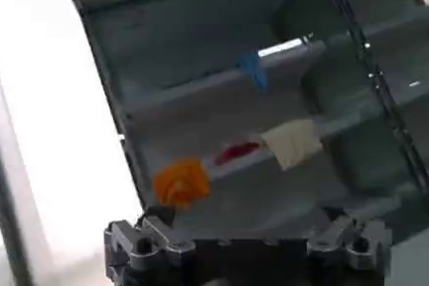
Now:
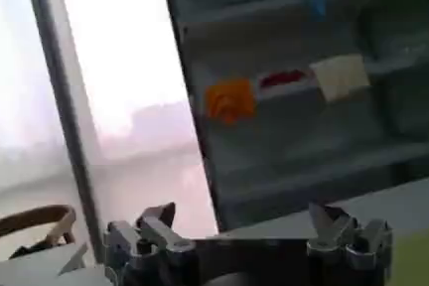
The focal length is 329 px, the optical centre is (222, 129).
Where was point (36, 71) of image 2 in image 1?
out of view
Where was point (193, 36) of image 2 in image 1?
[137, 120]
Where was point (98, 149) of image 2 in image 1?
[48, 256]
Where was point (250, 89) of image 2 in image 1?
[203, 168]
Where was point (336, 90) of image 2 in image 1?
[290, 157]
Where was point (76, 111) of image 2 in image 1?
[20, 216]
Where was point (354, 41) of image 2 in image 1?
[301, 104]
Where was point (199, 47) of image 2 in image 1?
[147, 130]
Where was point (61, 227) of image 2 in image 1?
out of view
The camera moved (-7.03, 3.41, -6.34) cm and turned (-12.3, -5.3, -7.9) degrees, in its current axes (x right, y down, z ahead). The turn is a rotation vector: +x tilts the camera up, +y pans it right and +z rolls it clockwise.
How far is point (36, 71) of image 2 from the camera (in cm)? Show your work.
Same point in image 1: out of view, so can't triangulate
Estimated depth ~ 176.9 cm
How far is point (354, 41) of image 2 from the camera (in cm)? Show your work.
Same point in image 1: (301, 104)
Lens distortion: small
With the camera's turn undone = (301, 104) rotated by (12.3, 5.3, 7.9) degrees = (346, 43)
Shift in x = 346 - 354 = -8 px, too small to triangulate
Estimated depth ~ 166.5 cm
